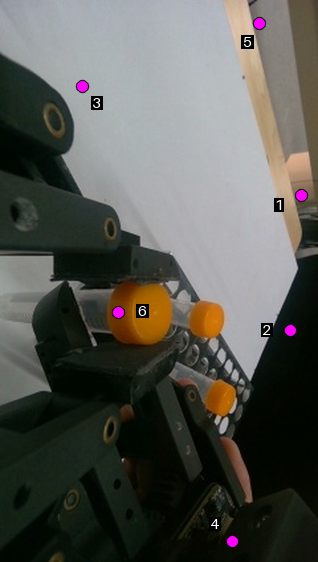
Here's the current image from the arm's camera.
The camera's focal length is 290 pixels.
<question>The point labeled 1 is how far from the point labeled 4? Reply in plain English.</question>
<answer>The direct distance between the point labeled 4 and the point labeled 1 works out to 190.6 cm.</answer>
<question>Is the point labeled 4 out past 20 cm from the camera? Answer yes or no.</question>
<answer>no</answer>
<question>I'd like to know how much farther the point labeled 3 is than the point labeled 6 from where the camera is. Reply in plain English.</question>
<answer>The difference in camera distance, the point labeled 3 minus the point labeled 6, is 13.3 cm.</answer>
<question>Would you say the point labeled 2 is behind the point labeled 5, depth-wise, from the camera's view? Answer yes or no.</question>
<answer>no</answer>
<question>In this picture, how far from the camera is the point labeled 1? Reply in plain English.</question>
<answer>The point labeled 1 sits 170.8 cm from the camera.</answer>
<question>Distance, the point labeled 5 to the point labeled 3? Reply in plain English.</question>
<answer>The point labeled 5 and the point labeled 3 sit about 196.9 cm from each other.</answer>
